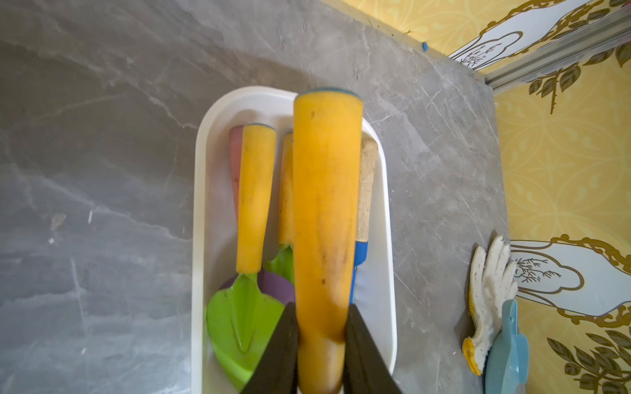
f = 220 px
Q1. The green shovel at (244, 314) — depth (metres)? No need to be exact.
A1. 0.15

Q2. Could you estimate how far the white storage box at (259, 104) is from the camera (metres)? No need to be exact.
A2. 0.17

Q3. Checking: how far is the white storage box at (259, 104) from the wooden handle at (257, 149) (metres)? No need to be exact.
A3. 0.03

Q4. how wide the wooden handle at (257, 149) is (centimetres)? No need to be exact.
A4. 2

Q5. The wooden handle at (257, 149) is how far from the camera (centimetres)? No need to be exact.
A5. 16

